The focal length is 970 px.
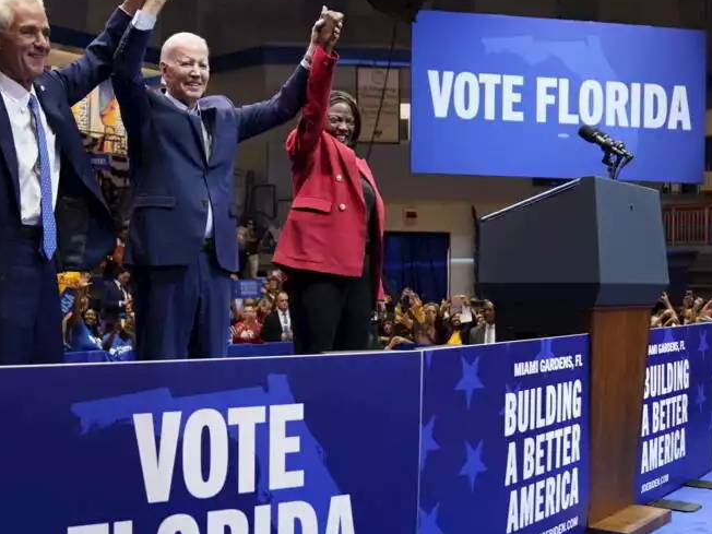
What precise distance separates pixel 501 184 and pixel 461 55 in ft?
38.6

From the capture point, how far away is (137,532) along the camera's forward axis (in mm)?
1578

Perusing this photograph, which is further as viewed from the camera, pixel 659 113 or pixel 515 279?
pixel 659 113

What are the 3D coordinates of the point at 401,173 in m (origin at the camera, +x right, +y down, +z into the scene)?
(0.81, -1.68, 17.50)

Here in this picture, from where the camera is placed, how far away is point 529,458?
229 centimetres

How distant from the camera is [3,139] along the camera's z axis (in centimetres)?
206

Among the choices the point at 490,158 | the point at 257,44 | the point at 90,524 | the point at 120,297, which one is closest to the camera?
the point at 90,524

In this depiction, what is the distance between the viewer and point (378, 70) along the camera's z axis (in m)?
16.9

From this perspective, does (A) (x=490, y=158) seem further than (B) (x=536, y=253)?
Yes

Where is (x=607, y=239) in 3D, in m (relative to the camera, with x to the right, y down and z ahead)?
(0.66, -0.07, 2.57)

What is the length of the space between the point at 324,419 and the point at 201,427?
0.84 feet

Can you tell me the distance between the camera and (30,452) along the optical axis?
1464mm

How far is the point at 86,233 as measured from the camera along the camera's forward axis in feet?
7.39

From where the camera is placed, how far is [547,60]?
6.31 m

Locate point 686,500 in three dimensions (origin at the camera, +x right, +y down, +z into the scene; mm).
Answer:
(1047, 743, 3087)

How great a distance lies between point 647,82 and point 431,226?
11.4 meters

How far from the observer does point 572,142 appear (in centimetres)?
637

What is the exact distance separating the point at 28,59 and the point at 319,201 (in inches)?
37.6

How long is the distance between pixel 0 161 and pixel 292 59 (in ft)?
47.5

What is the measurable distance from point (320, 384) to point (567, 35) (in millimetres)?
5073

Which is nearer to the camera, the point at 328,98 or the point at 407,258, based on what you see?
the point at 328,98

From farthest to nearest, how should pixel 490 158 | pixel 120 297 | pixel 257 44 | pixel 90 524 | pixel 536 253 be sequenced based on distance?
pixel 257 44 > pixel 120 297 > pixel 490 158 > pixel 536 253 > pixel 90 524

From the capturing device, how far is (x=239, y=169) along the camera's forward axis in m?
17.4
